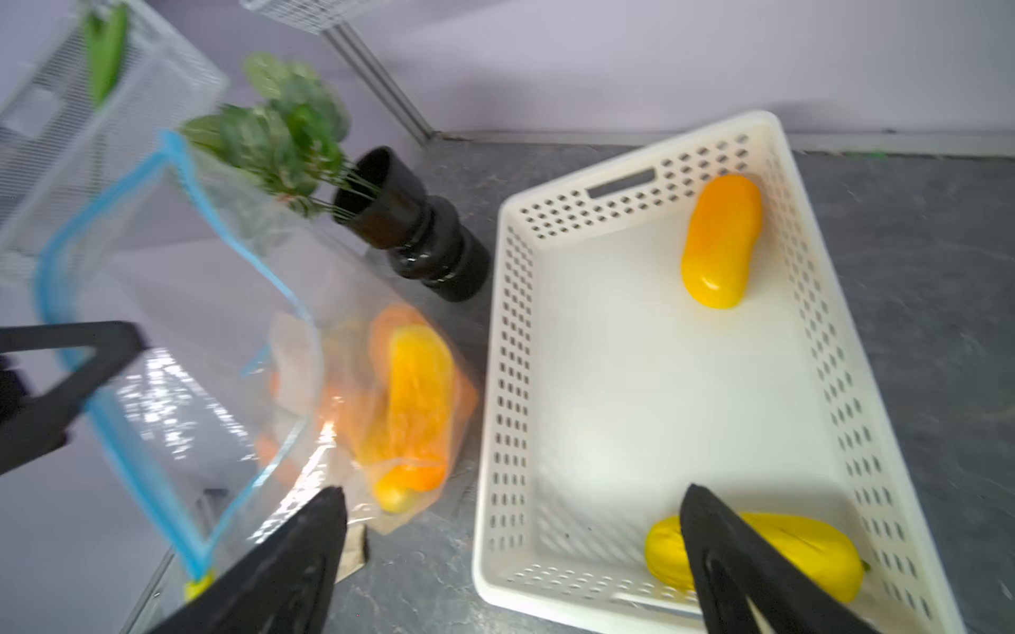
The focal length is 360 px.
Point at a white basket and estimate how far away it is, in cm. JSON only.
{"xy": [510, 329], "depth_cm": 35.5}
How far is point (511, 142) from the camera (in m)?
0.562
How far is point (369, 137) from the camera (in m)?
0.621
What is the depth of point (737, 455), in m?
0.271
